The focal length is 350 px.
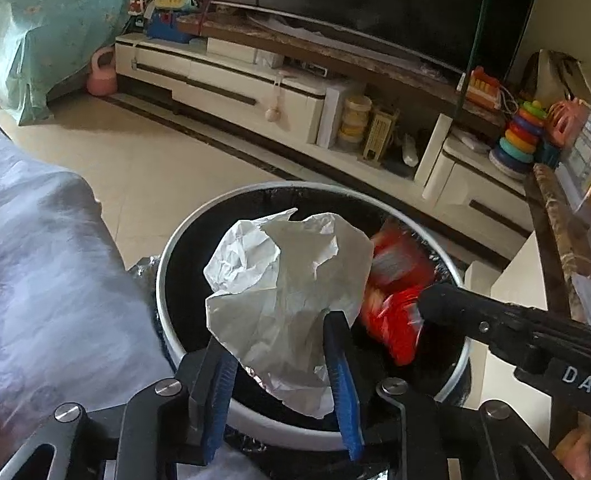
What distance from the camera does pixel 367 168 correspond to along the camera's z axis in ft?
3.765

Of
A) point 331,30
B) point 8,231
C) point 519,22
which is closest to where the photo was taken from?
point 8,231

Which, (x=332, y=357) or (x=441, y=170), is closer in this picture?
(x=332, y=357)

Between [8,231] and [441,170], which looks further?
[441,170]

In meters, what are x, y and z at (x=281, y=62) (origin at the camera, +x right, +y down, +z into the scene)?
(-0.042, -0.588, 1.070)

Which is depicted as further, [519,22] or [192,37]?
[192,37]

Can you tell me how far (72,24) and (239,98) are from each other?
2.812 ft

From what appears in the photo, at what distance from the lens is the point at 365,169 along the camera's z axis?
114.8 centimetres

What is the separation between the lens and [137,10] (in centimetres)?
120.7

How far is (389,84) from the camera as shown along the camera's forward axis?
914 mm

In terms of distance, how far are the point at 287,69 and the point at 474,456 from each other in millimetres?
1193

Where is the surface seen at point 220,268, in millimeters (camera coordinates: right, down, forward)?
(-25, 10, 117)

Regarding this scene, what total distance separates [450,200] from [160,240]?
0.909m

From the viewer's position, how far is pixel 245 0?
3.565ft

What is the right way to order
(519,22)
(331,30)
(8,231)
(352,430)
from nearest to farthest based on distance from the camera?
(352,430)
(8,231)
(519,22)
(331,30)

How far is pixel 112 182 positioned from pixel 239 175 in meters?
0.445

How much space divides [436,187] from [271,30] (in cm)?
76.6

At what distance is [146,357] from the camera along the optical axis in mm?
154

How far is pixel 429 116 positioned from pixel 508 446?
1.144m

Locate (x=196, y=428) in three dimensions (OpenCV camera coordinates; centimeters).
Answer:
(-2.1, 4.2, 6.8)

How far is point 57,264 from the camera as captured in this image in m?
0.180

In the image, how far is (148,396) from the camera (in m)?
0.069

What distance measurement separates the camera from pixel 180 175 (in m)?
1.162
